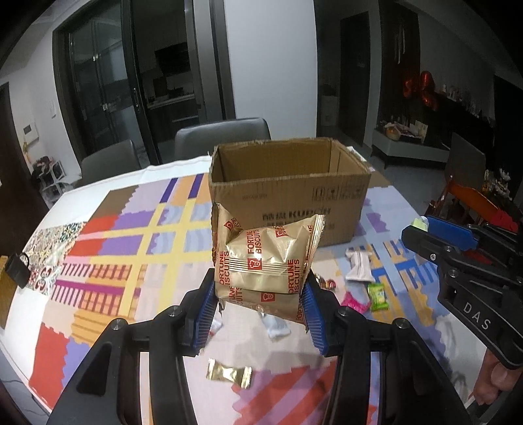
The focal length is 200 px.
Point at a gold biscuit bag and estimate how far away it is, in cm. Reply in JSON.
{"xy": [262, 266], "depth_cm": 9.5}
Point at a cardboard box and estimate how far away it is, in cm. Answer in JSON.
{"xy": [269, 182], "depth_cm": 24.9}
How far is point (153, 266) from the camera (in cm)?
34.4
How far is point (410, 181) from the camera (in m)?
1.827
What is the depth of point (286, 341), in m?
0.238
